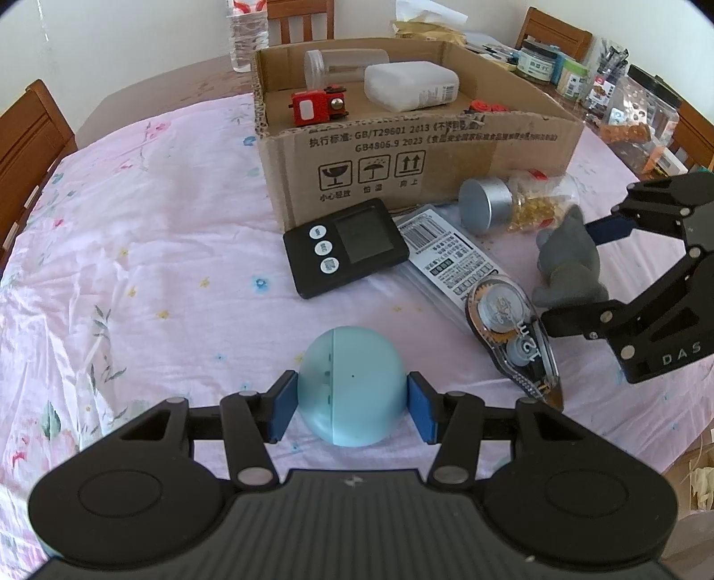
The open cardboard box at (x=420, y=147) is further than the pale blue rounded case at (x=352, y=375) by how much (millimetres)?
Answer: 48 mm
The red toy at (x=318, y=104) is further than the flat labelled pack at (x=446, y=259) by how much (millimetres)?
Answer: 52 mm
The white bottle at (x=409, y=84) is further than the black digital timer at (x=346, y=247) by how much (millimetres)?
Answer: 71 mm
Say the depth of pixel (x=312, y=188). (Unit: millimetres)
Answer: 189 mm
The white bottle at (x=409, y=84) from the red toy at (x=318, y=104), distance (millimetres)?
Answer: 93 mm
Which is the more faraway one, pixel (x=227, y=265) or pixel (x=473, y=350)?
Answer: pixel (x=227, y=265)
